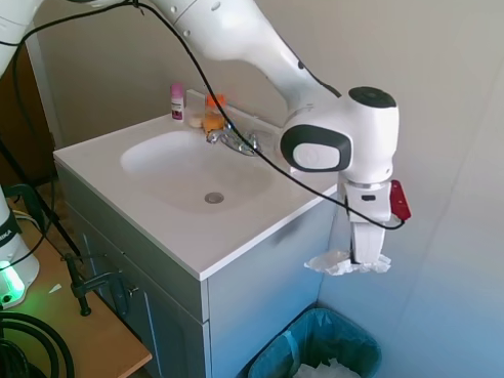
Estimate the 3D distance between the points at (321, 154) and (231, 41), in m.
0.20
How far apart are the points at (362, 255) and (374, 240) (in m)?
0.03
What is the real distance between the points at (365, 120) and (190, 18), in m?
0.27
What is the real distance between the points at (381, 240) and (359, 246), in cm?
3.5
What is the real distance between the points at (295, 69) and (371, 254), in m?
0.32
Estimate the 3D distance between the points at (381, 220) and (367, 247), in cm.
4.7
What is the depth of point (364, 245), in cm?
62.9
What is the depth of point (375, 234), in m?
0.62
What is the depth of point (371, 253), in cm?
63.5
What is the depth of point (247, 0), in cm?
51.7
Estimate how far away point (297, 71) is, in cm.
65.6
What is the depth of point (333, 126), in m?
0.58
